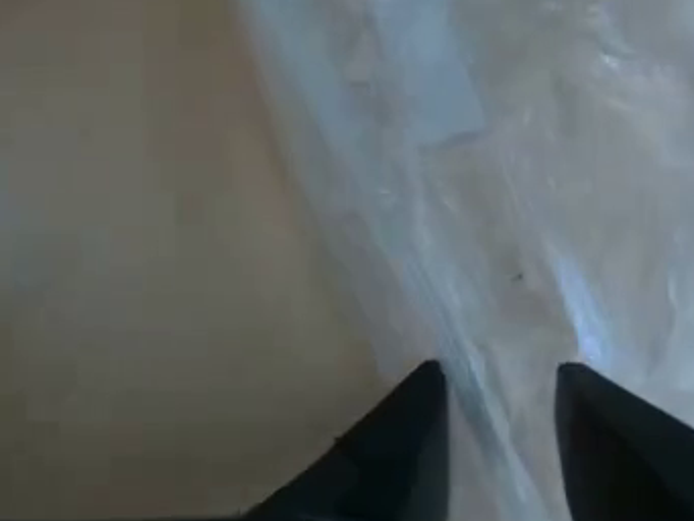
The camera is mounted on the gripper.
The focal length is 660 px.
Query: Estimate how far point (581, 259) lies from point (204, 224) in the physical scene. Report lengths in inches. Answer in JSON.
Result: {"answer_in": 3.4}
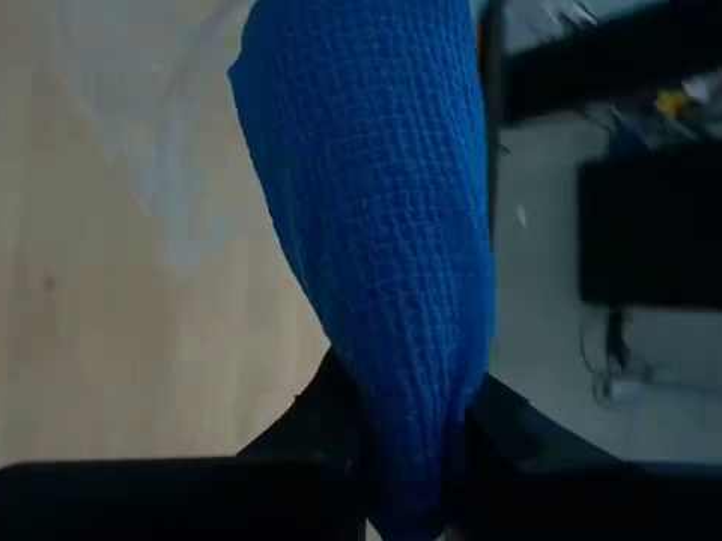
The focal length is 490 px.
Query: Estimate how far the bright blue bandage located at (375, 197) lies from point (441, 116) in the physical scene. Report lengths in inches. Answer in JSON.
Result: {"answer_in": 0.8}
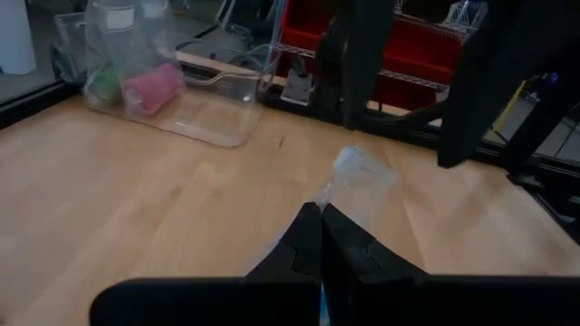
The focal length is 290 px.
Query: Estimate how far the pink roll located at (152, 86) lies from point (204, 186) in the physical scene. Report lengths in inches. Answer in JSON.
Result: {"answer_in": 7.4}
